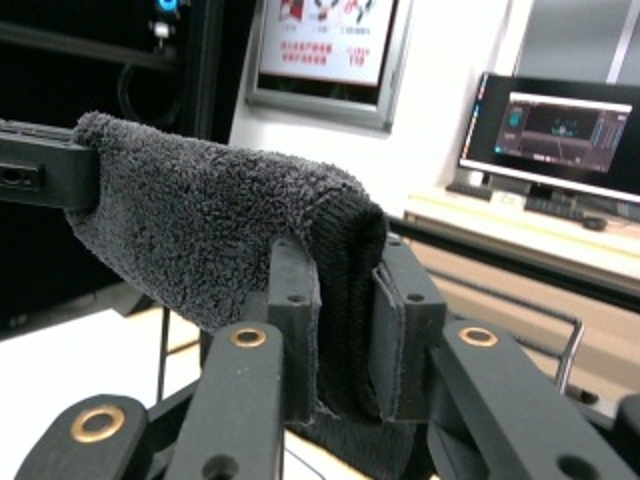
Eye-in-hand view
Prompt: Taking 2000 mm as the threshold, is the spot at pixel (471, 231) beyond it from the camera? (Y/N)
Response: N

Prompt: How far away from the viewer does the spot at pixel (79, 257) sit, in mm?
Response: Approximately 1556 mm

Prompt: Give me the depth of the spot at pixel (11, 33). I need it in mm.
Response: Approximately 1050 mm

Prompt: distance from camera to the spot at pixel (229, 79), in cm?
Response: Approximately 151.5 cm

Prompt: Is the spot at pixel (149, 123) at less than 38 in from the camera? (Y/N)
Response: N

